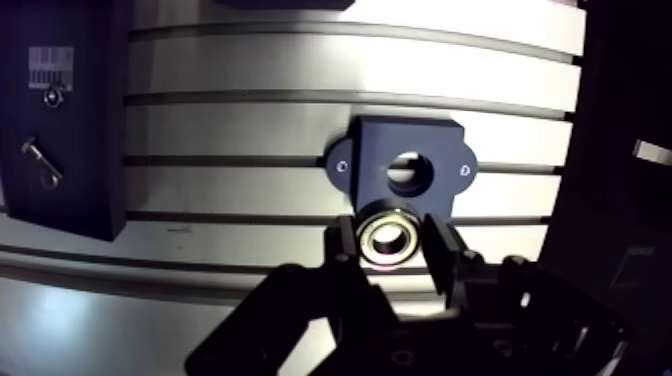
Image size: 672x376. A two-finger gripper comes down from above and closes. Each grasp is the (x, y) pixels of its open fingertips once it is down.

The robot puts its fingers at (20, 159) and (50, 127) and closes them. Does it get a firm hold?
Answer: No

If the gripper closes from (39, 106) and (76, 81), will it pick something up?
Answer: Yes

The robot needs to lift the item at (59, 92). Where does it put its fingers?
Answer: [[39, 113], [76, 76]]

